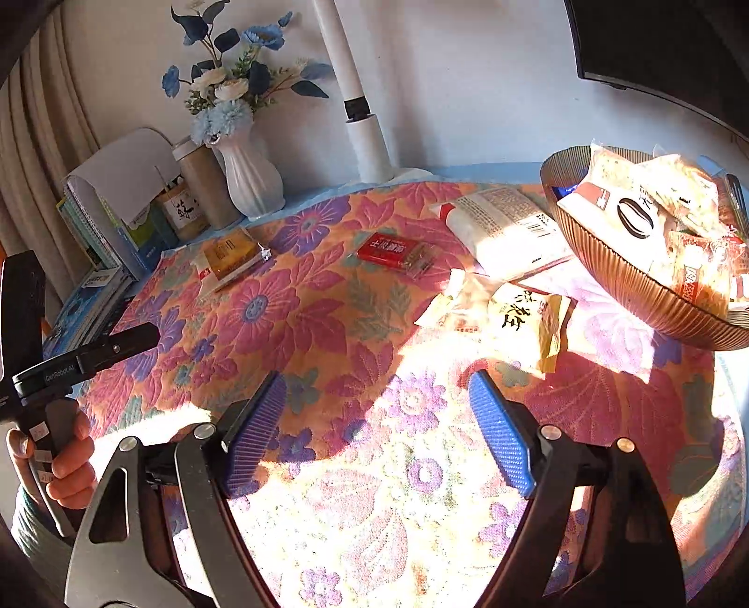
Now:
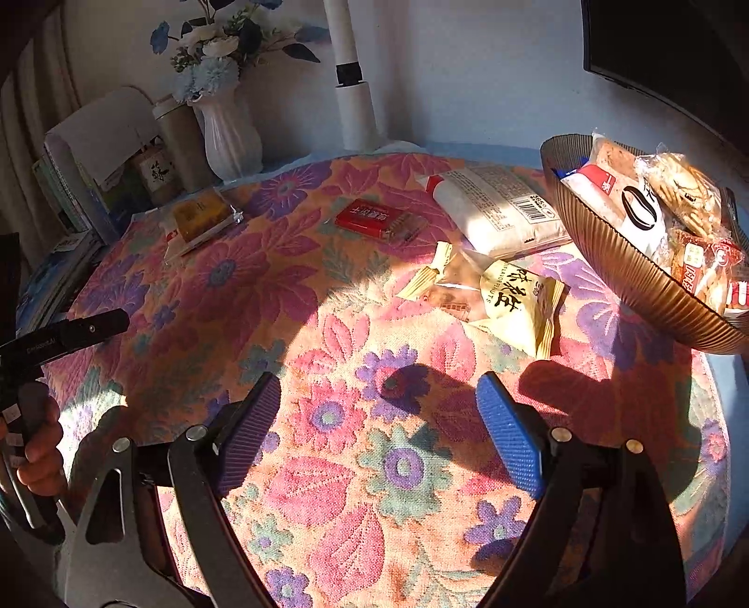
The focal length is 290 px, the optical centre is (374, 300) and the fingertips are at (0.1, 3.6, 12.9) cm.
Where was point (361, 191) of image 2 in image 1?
[379, 224]
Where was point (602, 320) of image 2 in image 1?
[609, 329]
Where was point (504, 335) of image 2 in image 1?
[514, 352]
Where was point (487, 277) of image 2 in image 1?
[495, 301]
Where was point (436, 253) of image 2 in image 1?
[450, 280]
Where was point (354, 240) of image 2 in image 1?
[376, 272]
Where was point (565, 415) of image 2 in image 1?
[572, 422]
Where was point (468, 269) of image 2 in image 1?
[478, 294]
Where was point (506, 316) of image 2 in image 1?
[513, 336]
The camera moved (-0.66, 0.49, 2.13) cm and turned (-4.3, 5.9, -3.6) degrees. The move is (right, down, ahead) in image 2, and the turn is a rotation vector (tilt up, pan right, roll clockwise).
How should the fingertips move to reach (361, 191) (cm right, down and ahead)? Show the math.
Same point in image 1: (379, 224)
Lens distortion: small
With the camera's turn undone = (379, 224) rotated by (4.3, -5.9, 3.6) degrees = (354, 200)
Disparity in y = 200 - 191 = 9 px, too small to triangulate
Estimated depth ≈ 28.5 cm
Right of the camera ≈ -1.4 cm
Down from the camera ≈ -11.3 cm
From the fingertips = (right, down, depth) - fingertips = (-1.4, -11.3, 28.5) - (0.1, 3.6, 12.9) = (-1.5, -14.9, 15.6) cm
Would the fingertips close on that exact spot? no
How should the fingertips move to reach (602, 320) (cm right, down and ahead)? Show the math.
Same point in image 1: (609, 329)
Lens distortion: noticeable, but triangulation still works here
With the camera's turn undone = (609, 329) rotated by (4.3, -5.9, 3.6) degrees = (561, 318)
Disparity in x = 561 - 602 = -41 px
Pixels from centre = 561 - 374 = 187 px
Depth = (focal length * move right - pixels from centre * move ahead) / disparity = (290 * (-0.66) - 187 * 2.13) / (-41) = (-191.4 - 398.31) / (-41) = -589.71 / (-41) = 14.4 cm
Right of the camera ≈ 14.7 cm
Down from the camera ≈ 1.3 cm
From the fingertips = (right, down, depth) - fingertips = (14.7, 1.3, 14.4) - (0.1, 3.6, 12.9) = (14.6, -2.3, 1.5) cm
Would the fingertips close on that exact spot? no
